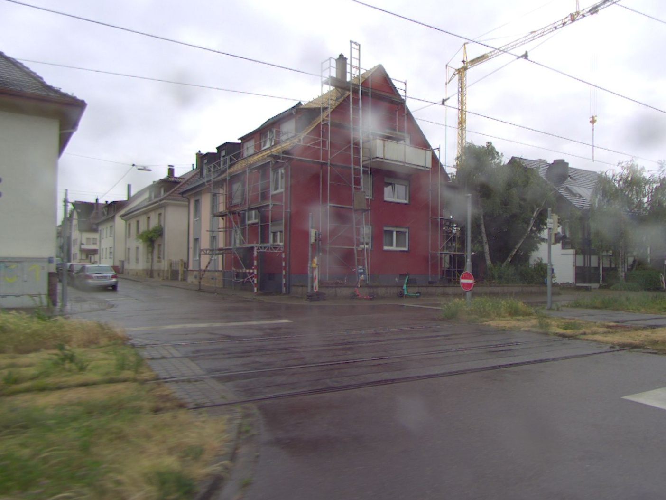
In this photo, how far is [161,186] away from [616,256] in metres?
40.1

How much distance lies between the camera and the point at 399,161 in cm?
2558

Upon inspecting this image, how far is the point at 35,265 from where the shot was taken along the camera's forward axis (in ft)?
52.8

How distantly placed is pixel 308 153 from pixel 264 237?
5023mm

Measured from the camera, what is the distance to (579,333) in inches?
393

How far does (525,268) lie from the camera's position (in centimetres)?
2895

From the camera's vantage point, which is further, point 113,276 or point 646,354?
point 113,276

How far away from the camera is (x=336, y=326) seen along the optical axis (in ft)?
36.5

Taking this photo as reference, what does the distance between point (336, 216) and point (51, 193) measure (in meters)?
12.8

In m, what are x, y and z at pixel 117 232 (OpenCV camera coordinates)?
(-27.89, -2.17, 61.94)

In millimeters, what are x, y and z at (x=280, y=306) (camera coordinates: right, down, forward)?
(-2542, 2619, 22850)

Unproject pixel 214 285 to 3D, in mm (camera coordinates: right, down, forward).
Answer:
(-6748, 1949, 26931)

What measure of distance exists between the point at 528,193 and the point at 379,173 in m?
10.4

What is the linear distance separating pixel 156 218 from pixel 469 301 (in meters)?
36.6

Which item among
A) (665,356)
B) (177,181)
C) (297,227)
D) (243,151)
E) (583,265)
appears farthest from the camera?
(177,181)

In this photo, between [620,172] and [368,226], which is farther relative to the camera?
[620,172]

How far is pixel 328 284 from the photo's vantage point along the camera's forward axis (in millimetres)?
21944

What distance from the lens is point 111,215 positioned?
61.9m

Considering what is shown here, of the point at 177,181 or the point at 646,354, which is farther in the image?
the point at 177,181

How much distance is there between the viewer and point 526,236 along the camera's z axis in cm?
2954

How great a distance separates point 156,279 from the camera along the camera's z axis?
35.6m

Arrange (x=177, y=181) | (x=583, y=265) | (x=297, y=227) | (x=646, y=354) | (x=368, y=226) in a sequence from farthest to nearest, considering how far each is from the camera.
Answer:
(x=177, y=181), (x=583, y=265), (x=368, y=226), (x=297, y=227), (x=646, y=354)

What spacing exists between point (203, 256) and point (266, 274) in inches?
385
